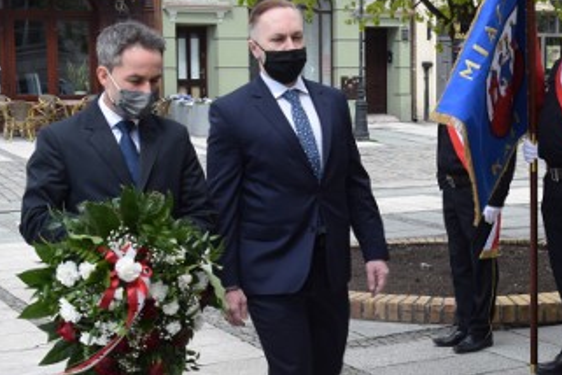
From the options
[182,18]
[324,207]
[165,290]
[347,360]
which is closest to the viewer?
[165,290]

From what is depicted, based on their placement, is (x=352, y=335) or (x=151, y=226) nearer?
(x=151, y=226)

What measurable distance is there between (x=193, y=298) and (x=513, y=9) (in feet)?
10.3

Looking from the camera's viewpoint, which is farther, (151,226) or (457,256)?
(457,256)

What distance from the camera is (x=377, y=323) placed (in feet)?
24.6

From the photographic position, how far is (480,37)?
18.8 ft

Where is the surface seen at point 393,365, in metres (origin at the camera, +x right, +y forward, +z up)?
(0.67, 6.39, -1.07)

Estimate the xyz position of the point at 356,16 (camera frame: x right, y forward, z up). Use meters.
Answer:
(0.77, 10.89, 1.74)

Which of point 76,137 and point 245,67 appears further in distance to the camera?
point 245,67

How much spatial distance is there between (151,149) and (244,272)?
0.60 meters

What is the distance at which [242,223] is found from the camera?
4179 millimetres

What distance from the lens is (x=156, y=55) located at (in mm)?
3883

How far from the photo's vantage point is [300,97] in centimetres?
422

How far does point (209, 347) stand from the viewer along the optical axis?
6972 mm

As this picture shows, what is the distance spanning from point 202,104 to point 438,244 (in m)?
15.6

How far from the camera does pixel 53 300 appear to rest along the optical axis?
3.48 metres

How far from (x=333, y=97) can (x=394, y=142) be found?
20070 mm

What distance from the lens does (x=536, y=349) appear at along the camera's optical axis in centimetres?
603

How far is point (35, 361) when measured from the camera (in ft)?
21.8

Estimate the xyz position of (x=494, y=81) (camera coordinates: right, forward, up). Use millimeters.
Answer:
(1173, 5816, 584)

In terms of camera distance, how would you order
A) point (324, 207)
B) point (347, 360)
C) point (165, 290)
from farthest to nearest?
point (347, 360), point (324, 207), point (165, 290)

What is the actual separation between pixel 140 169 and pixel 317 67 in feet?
84.9

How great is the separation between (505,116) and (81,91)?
70.8ft
